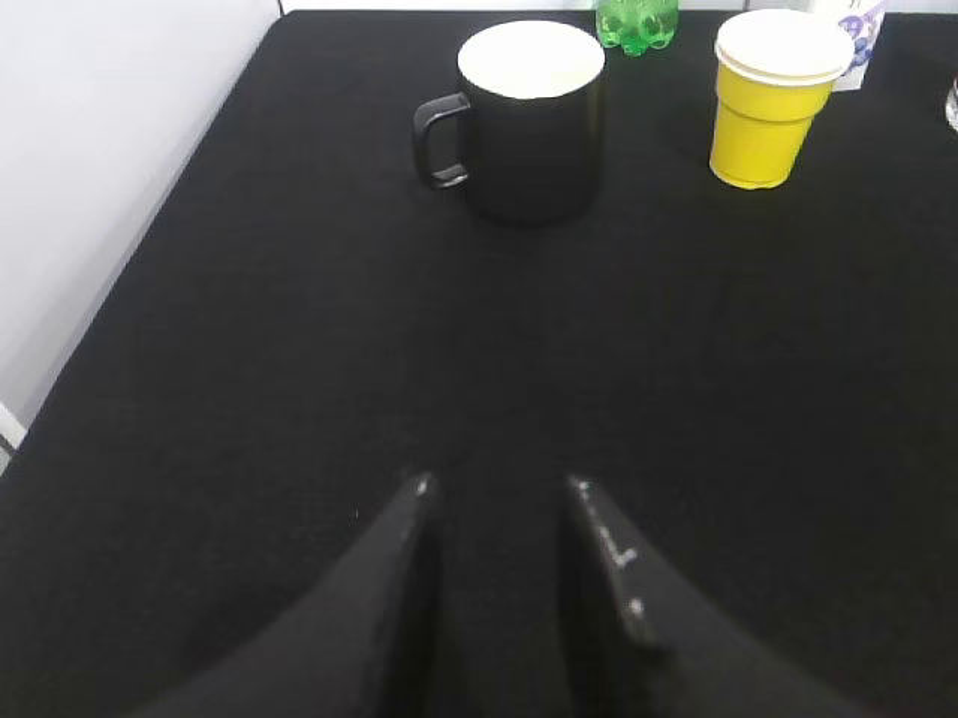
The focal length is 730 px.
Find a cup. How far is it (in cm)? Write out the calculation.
Pixel: (527, 103)
Opposite edges: (413, 120), (602, 123)
Size in pixels = sqrt((602 - 413)**2 + (123 - 120)**2) = 189 px
Real size ~ 10.5 cm
Depth = focal length * real size / size in pixels = 730 * 10.5 / 189 = 40.6 cm
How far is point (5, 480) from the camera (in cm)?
32.8
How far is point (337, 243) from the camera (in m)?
0.426
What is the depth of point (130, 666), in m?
0.273
